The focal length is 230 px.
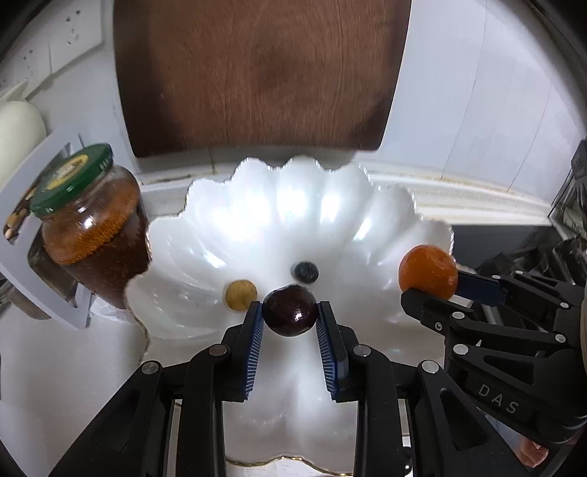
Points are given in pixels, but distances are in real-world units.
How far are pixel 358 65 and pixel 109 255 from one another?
0.854ft

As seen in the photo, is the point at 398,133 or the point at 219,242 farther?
the point at 398,133

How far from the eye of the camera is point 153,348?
11.4 centimetres

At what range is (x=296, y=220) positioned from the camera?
0.261 m

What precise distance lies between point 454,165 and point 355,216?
21.5 centimetres

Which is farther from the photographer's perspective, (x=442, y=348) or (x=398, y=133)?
(x=398, y=133)

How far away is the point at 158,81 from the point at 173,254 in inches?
6.33

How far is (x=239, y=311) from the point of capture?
0.189 meters

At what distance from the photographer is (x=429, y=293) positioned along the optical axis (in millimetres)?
125

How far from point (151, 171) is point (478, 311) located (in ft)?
1.208

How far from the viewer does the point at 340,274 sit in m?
0.228

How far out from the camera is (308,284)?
8.47 inches

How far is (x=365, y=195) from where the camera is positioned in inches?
9.99

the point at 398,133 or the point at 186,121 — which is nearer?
the point at 186,121

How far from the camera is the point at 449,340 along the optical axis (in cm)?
8.5

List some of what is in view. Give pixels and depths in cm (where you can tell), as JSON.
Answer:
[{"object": "small tan fruit", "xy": [240, 295], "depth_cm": 18.3}, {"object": "mandarin", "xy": [428, 272], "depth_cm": 12.7}, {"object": "wooden board", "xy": [262, 70], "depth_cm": 15.8}, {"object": "blueberry", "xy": [306, 272], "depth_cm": 21.2}, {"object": "dark red cherry", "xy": [290, 310], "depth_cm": 10.9}, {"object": "glass jar", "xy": [94, 234]}]

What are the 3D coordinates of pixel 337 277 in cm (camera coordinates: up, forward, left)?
(-3.9, 22.5, -4.5)

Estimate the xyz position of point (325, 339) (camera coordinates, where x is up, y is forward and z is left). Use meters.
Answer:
(-0.040, 0.084, -0.013)
